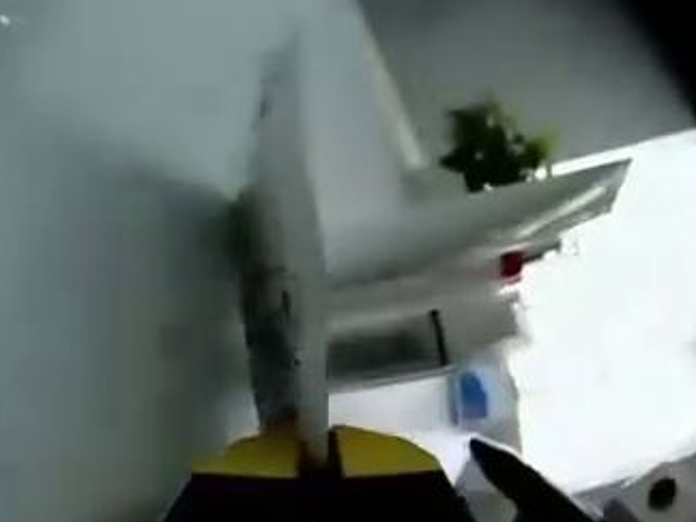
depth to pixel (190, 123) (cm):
19.6
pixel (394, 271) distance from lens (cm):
21.6
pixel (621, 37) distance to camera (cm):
230.7
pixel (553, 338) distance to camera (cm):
218.4
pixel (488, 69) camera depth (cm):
252.5
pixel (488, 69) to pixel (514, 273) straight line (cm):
267.2
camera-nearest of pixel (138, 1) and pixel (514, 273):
pixel (138, 1)
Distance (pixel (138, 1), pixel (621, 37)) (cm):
314.4
